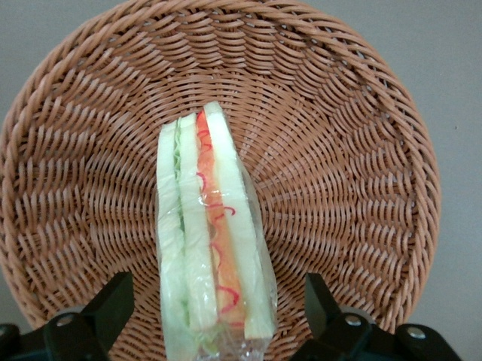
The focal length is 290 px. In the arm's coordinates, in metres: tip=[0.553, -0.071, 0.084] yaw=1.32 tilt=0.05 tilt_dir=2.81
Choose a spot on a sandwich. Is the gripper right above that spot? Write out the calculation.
Sandwich: pixel (211, 241)
Spot straight below the gripper: (221, 277)
Gap right in the picture ≈ -0.003 m
Gap up in the picture ≈ 0.027 m
Picture right, in the arm's axes = (cos(yaw), sin(yaw)) = (cos(1.32), sin(1.32)) = (0.248, 0.969)
Picture up, in the arm's axes = (-sin(yaw), cos(yaw)) = (-0.969, 0.248)
Move = gap right × picture right + gap up × picture up = -0.003 × (0.248, 0.969) + 0.027 × (-0.969, 0.248) = (-0.027, 0.004) m
Goal = tip + move = (0.553, -0.071) + (-0.027, 0.004) = (0.526, -0.067) m
Distance to move = √((-0.027)² + 0.004²) = 0.027 m
Lined up (within 0.02 m)? 0.027 ≥ 0.02, so no
